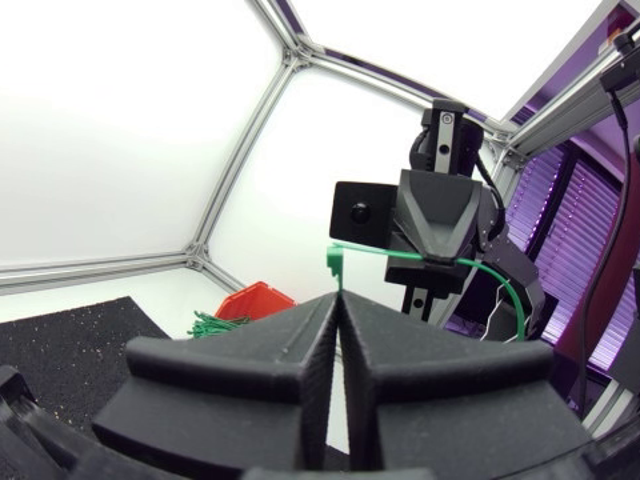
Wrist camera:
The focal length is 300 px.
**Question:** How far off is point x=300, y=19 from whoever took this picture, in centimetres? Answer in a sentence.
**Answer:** Point x=300, y=19 lies at roughly 63.4 cm from the camera.

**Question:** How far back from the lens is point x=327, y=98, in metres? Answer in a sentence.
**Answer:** In camera coordinates, point x=327, y=98 has a depth of 0.841 m.

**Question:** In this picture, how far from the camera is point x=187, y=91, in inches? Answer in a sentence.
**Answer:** Point x=187, y=91 appears at a camera distance of 23.4 in.

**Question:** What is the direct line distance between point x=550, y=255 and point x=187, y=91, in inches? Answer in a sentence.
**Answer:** Measured point to point, point x=550, y=255 and point x=187, y=91 are 113.5 in apart.

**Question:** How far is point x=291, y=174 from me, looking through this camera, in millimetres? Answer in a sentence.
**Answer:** In this image, the depth of point x=291, y=174 is roughly 878 mm.

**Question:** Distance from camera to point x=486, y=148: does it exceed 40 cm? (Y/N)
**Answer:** Y.

